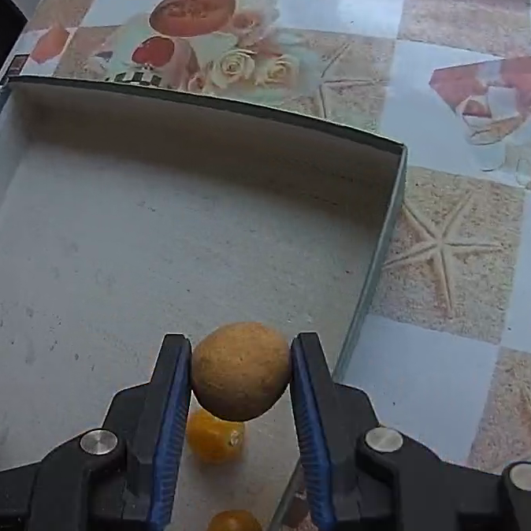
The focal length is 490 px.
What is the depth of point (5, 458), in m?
0.200
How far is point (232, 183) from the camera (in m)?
0.208
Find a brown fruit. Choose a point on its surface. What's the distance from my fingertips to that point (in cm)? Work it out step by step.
Where the fingertips would meet: pixel (241, 362), depth ≈ 12.9 cm
Brown fruit: pixel (239, 360), depth ≈ 10.8 cm
Ahead = object depth - fingertip depth = 10.8 - 12.9 = -2.1 cm
Right of the fingertips ≈ -0.1 cm
Down from the fingertips ≈ -0.6 cm
Distance = √(ahead² + right² + down²) = √((-2.1)² + (-0.1)² + (-0.6)²) = 2.2 cm
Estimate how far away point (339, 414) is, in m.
0.086
